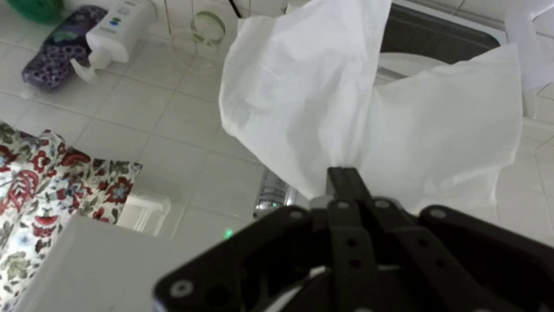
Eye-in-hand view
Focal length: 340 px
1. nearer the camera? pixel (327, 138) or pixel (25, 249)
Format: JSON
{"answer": "pixel (327, 138)"}
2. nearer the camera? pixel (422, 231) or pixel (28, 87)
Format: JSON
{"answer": "pixel (422, 231)"}
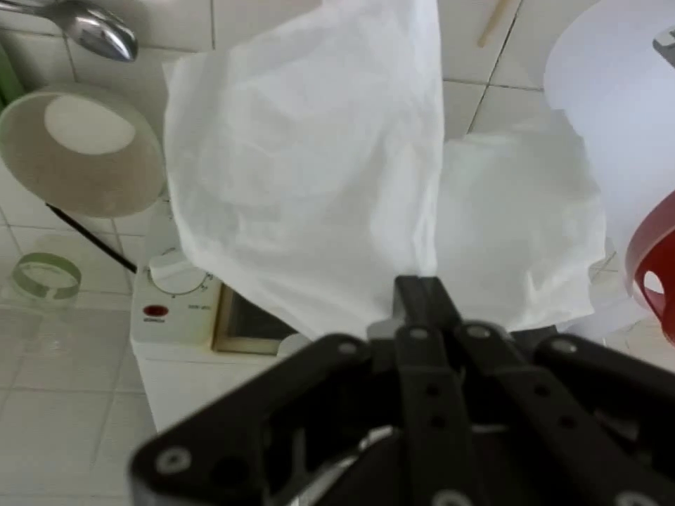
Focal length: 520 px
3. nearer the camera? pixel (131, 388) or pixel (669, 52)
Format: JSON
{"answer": "pixel (669, 52)"}
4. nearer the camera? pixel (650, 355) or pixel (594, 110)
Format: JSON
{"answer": "pixel (594, 110)"}
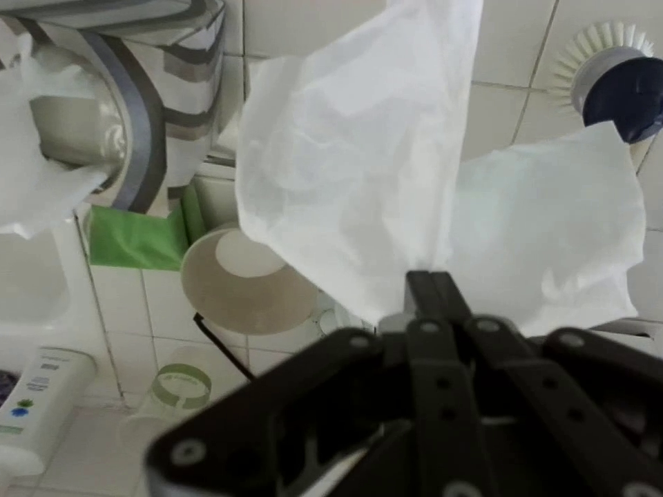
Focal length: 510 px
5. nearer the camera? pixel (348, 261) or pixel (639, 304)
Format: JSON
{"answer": "pixel (348, 261)"}
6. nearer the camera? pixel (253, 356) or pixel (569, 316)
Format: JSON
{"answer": "pixel (569, 316)"}
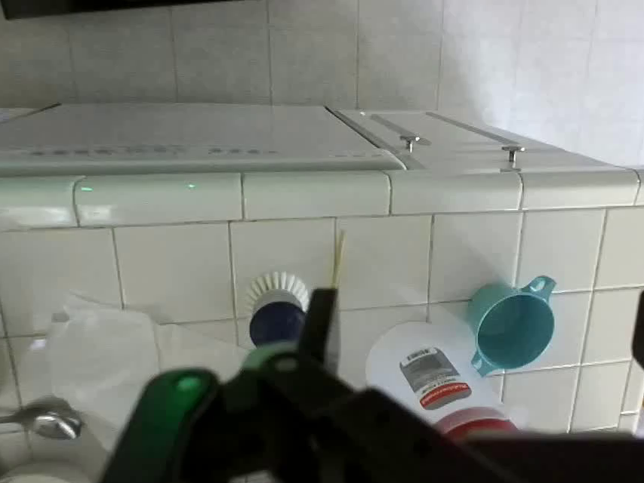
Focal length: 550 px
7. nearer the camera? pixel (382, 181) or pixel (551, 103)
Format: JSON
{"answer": "pixel (382, 181)"}
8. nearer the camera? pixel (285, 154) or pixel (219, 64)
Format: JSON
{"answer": "pixel (285, 154)"}
